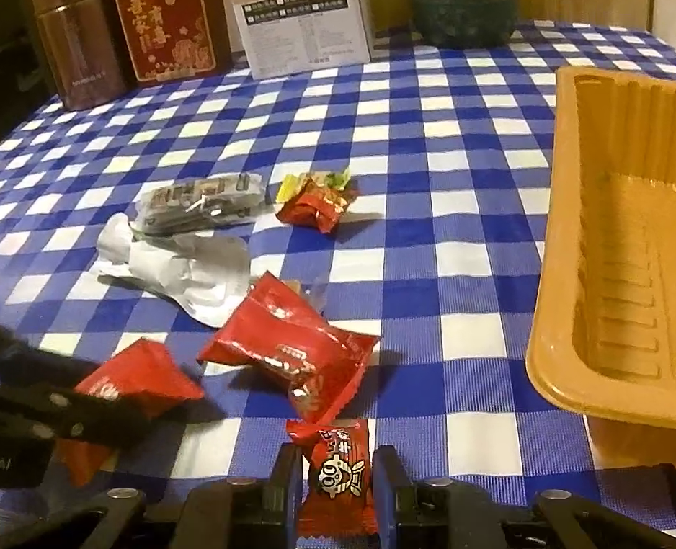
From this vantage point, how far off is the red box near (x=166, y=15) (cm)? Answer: 55.3 cm
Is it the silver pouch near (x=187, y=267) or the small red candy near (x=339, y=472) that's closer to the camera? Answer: the small red candy
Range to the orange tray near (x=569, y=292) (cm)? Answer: 15.1 cm
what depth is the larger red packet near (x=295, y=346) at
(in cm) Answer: 20.9 cm
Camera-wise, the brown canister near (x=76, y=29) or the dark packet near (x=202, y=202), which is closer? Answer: the dark packet
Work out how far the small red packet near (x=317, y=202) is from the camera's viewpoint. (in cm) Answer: 30.5 cm
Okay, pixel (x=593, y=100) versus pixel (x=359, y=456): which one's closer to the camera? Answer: pixel (x=359, y=456)
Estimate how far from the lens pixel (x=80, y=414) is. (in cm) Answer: 16.7 cm
